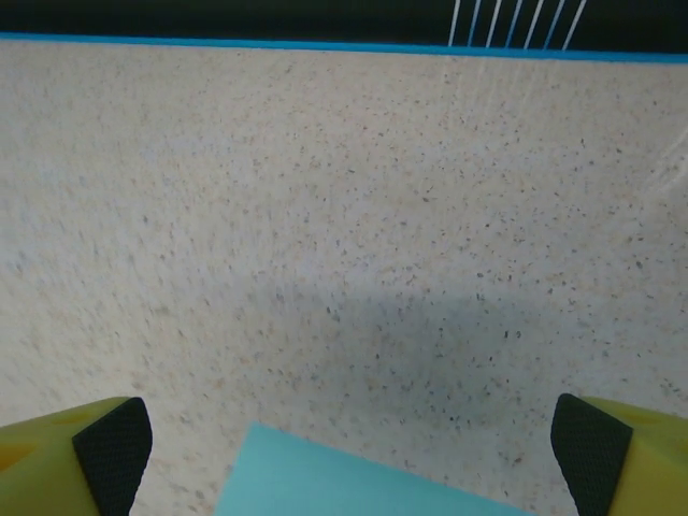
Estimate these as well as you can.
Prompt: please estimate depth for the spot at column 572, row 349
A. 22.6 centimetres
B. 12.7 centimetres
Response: A

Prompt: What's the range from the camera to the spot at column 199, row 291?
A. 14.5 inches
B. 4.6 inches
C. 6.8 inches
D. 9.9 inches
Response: D

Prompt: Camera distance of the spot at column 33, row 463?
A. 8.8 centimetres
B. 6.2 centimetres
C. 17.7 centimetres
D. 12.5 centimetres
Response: B

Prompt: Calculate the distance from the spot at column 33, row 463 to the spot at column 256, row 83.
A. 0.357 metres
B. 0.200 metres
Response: A

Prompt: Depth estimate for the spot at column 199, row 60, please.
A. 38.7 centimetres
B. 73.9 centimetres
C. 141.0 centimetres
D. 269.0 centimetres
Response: A

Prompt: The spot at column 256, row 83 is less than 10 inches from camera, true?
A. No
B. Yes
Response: A

